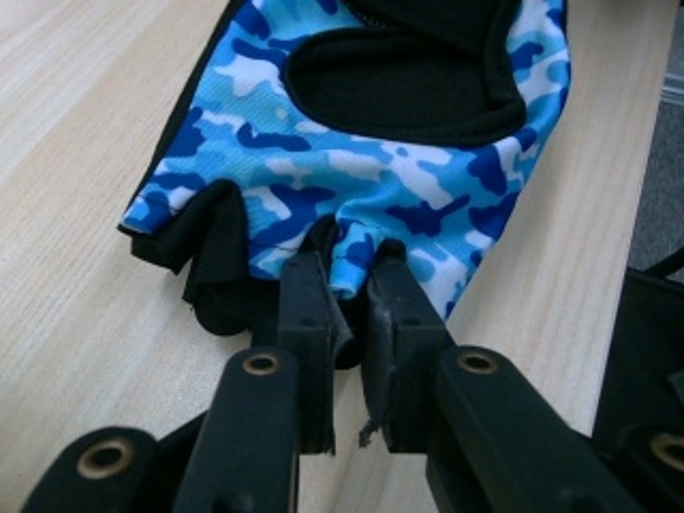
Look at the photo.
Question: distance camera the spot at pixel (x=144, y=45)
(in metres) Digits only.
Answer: 0.182

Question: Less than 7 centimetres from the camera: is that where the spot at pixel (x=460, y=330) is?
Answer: no

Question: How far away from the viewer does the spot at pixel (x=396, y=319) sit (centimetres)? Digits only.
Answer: 7.3

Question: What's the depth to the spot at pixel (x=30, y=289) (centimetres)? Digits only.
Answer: 13.0

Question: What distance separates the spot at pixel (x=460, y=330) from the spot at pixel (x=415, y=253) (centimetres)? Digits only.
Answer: 3.8

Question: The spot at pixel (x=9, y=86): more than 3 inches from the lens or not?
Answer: yes

